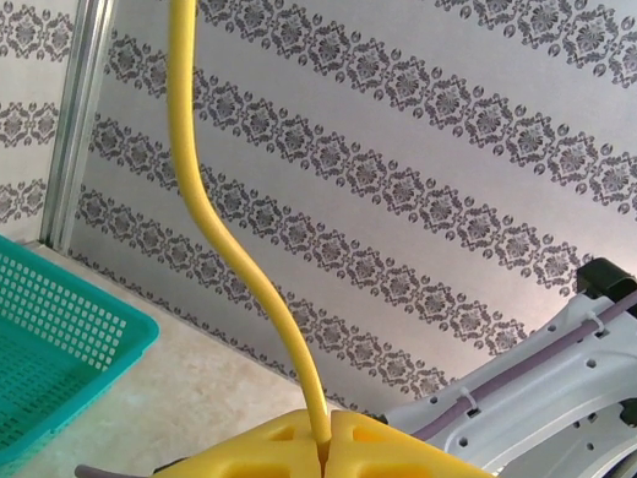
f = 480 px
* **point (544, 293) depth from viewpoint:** 68.8cm
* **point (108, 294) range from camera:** 60.7cm
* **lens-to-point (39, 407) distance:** 54.1cm
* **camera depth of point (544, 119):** 62.6cm
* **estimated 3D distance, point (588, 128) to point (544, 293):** 23.2cm
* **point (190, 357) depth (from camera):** 72.2cm
